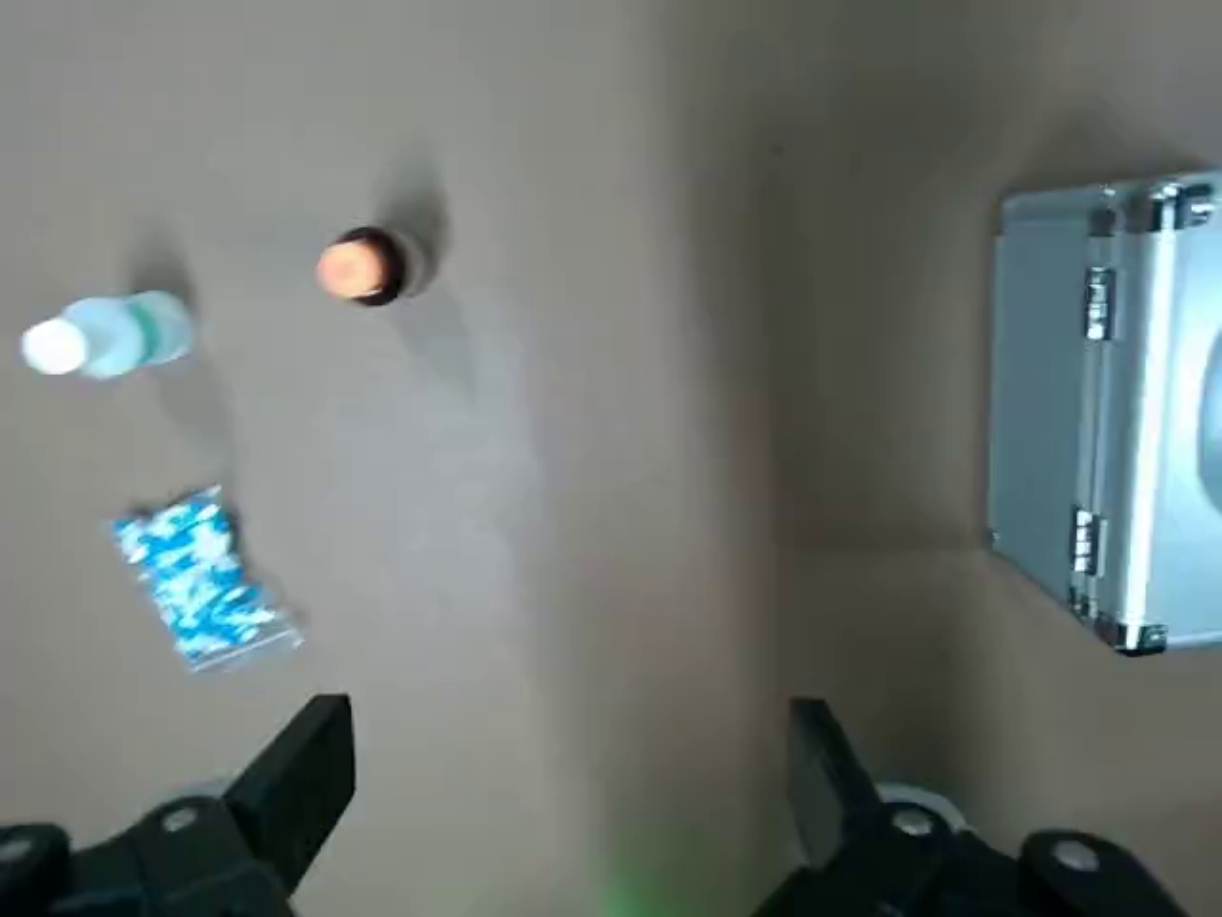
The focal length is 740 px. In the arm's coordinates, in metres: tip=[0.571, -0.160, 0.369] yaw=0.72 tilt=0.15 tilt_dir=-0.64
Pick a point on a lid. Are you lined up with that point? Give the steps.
Lid: pixel (52, 344)
Going straight down, the gripper lands at: (594, 398)
Offset right in the picture ≈ -0.292 m
Offset up in the picture ≈ 0.050 m
Picture right, in the arm's axes = (cos(yaw), sin(yaw)) = (cos(0.72), sin(0.72)) = (0.752, 0.659)
Picture up, in the arm's axes = (-sin(yaw), cos(yaw)) = (-0.659, 0.752)
Move = offset right × picture right + offset up × picture up = -0.292 × (0.752, 0.659) + 0.050 × (-0.659, 0.752) = (-0.253, -0.155) m
New position = tip + move = (0.571, -0.160) + (-0.253, -0.155) = (0.318, -0.315) m
Length of the move = √((-0.253)² + (-0.155)²) = 0.297 m
Lined up (within 0.02 m)? 0.297 ≥ 0.02, so no
